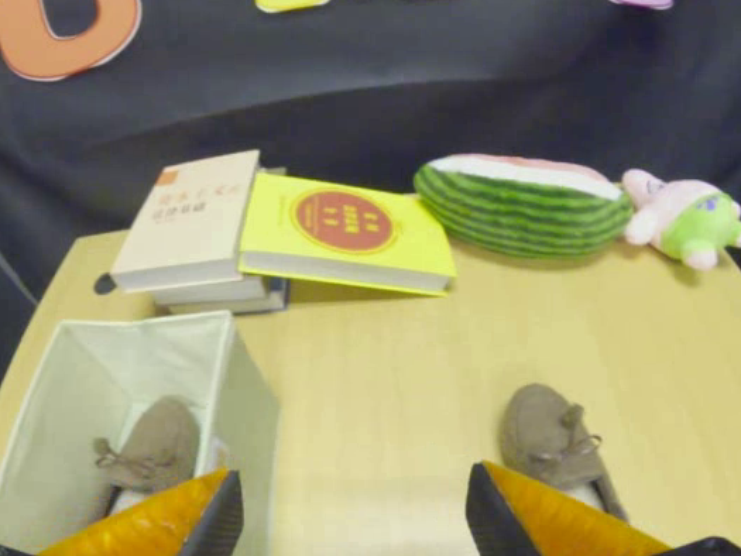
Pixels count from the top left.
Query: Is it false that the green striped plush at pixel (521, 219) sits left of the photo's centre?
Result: Yes.
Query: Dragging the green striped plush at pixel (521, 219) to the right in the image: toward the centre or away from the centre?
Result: Away from the centre.
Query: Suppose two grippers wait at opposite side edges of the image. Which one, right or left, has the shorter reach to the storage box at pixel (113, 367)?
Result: Left.
